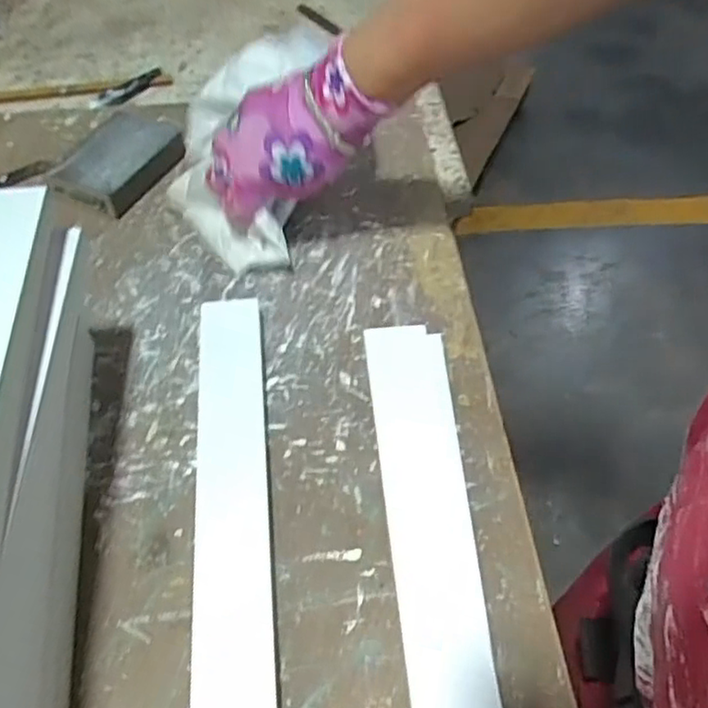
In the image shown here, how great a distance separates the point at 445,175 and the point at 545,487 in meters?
0.961

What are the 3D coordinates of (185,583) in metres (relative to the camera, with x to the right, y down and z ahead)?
(-0.093, 0.126, 0.358)

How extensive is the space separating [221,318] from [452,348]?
164mm

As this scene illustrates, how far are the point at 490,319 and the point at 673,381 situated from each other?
458mm

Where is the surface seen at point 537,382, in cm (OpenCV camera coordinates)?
(43.4, 6.7, 153.8)

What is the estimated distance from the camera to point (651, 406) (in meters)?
1.487

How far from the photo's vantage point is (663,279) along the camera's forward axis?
1.758 meters

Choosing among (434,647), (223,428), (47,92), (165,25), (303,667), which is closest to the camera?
(434,647)

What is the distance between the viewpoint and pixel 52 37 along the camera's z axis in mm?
770

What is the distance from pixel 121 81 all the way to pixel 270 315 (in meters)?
0.402

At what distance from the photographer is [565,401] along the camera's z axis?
4.892 ft

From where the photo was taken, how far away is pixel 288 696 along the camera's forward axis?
0.323 m

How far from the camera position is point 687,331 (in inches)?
65.75

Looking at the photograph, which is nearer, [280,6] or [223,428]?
[223,428]

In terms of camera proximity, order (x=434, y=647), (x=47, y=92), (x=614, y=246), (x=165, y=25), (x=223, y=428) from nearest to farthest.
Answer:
1. (x=434, y=647)
2. (x=223, y=428)
3. (x=47, y=92)
4. (x=165, y=25)
5. (x=614, y=246)

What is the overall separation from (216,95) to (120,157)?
0.354 feet

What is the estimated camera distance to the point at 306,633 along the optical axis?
1.122 ft

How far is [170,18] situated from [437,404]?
0.670 metres

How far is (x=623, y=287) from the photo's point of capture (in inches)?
69.52

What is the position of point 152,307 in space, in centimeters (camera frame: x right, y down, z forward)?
(-15.0, -3.4, 48.2)

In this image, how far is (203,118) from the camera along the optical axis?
53.7 cm

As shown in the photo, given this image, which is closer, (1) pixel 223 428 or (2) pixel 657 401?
(1) pixel 223 428

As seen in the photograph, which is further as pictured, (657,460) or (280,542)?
(657,460)
